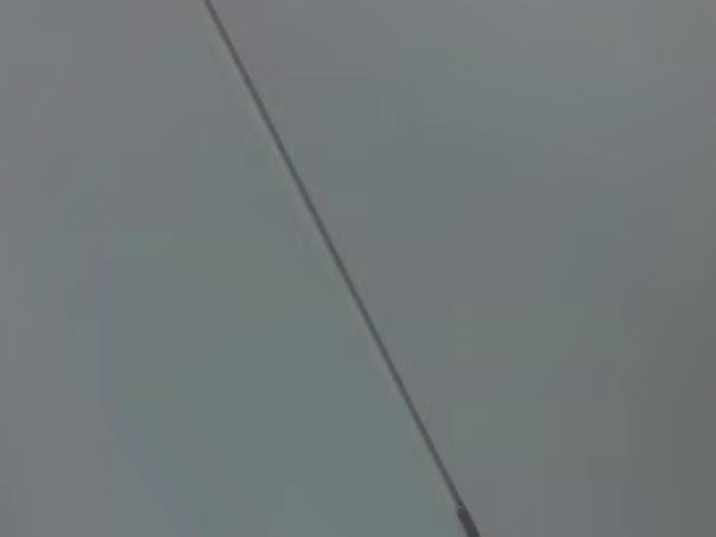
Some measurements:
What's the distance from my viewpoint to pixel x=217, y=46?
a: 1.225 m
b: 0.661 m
b
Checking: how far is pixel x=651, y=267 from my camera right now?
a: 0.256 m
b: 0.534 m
b
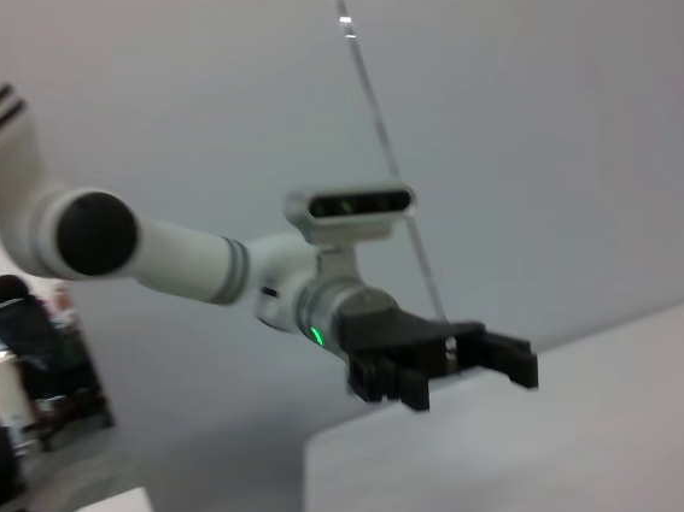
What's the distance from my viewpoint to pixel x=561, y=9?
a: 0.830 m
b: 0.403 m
a
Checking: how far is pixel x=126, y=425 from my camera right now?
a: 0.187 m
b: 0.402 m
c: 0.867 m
c
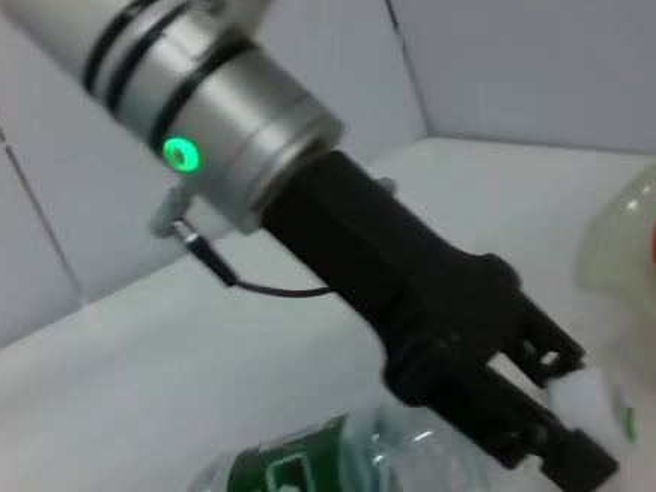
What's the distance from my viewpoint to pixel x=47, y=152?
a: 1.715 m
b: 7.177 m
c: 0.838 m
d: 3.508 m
c
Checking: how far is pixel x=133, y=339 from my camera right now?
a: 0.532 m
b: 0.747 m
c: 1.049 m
b
